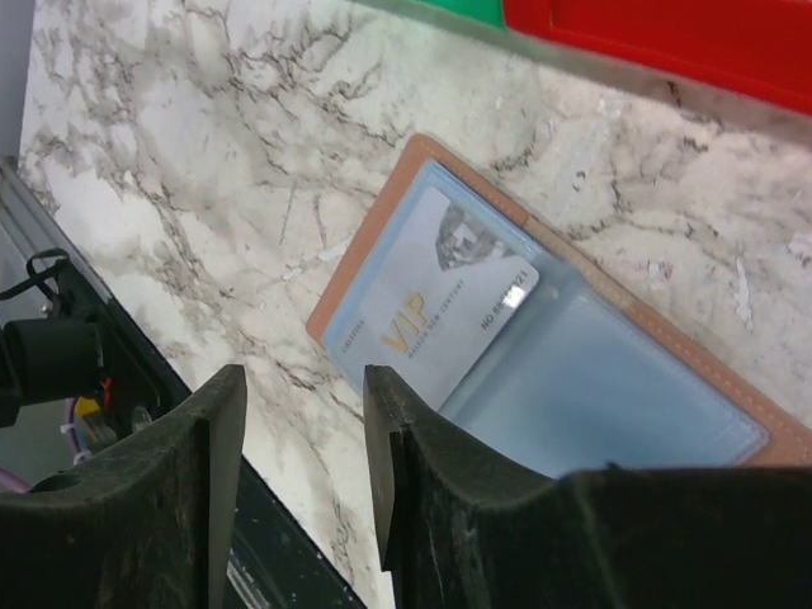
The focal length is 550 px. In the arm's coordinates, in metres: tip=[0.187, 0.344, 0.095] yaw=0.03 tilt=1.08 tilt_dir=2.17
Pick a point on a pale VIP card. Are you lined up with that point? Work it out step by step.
Pale VIP card: pixel (452, 284)
Where the gripper would land, going straight down: (452, 351)
Error right in the image ≈ -0.001 m
Error up in the image ≈ 0.024 m
Image right, in the arm's axes = (cos(yaw), sin(yaw)) = (cos(0.03), sin(0.03)) = (1.000, 0.030)
Image up, in the arm's axes = (-sin(yaw), cos(yaw)) = (-0.030, 1.000)
Move = error right · image right + error up · image up = -0.001 · (1.000, 0.030) + 0.024 · (-0.030, 1.000) = (-0.002, 0.024) m
Goal = tip + move = (0.187, 0.344) + (-0.002, 0.024) = (0.185, 0.368) m
Length of the move = √((-0.002)² + 0.024²) = 0.024 m
Lined up (within 0.02 m)? 0.024 ≥ 0.02, so no
